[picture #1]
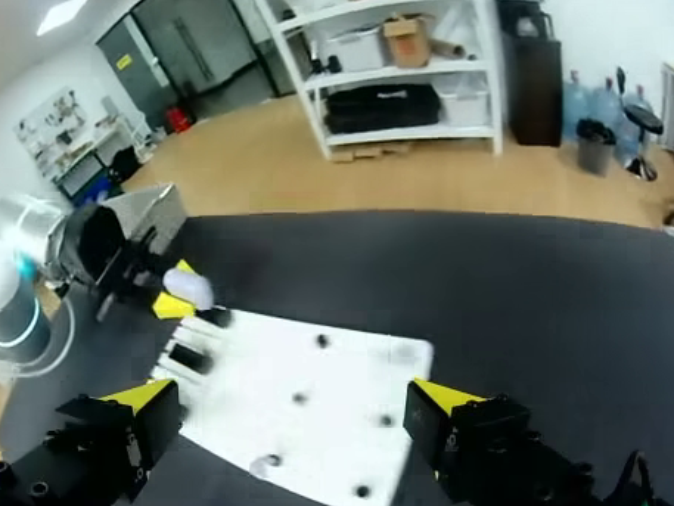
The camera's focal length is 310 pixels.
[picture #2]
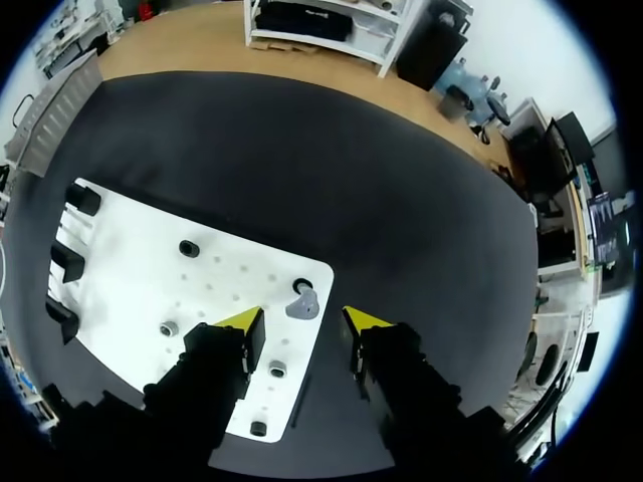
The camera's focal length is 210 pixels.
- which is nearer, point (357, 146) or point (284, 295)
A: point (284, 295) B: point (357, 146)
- A
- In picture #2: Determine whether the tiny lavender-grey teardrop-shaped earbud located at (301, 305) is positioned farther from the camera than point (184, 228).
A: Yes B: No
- B
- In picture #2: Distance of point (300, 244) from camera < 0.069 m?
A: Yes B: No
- B
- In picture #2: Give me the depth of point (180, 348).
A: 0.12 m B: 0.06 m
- A
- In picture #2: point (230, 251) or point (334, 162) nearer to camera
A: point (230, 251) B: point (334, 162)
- A
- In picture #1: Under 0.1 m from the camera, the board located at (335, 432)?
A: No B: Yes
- A
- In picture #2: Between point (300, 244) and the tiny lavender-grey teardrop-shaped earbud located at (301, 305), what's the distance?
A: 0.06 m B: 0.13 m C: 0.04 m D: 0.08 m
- A
